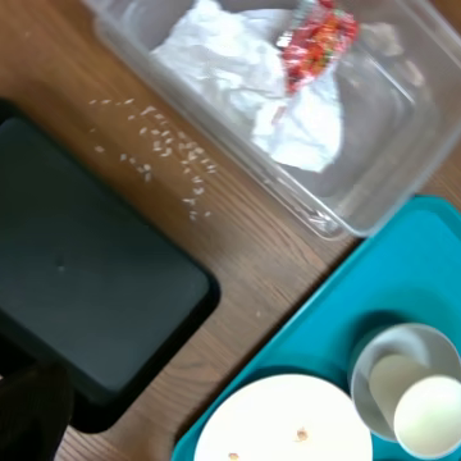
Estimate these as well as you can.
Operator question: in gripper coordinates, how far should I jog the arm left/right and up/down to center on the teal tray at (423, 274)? 0.167 meters right, 0.174 meters down
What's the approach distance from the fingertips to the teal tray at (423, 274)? 0.324 meters
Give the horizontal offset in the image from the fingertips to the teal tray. 0.167 meters right
